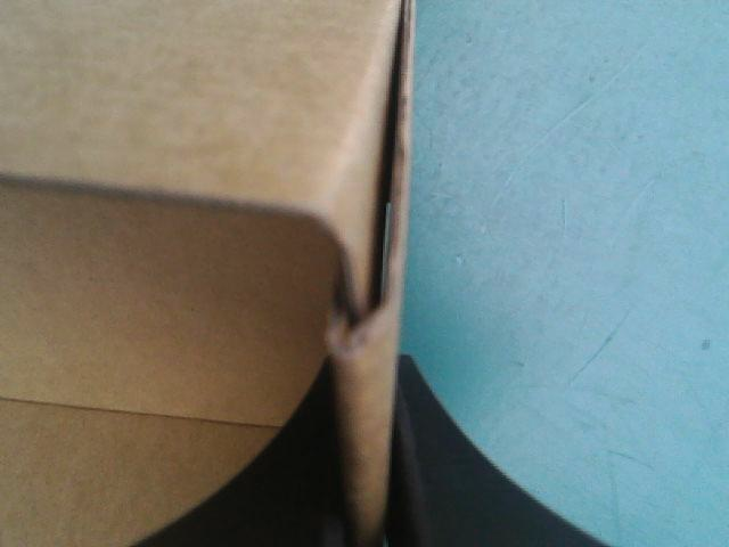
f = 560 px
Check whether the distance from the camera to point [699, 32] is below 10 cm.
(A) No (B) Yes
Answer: A
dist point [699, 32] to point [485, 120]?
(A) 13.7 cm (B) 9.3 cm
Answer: B
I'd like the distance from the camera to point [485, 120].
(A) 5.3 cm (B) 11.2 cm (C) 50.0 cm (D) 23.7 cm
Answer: D
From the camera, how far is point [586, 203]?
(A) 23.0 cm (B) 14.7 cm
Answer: A
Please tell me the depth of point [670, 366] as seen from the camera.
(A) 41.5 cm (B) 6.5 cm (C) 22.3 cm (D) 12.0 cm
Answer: C
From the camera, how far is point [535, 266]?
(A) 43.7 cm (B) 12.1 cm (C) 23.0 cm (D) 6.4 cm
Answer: C
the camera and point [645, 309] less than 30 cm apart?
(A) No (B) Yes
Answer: B
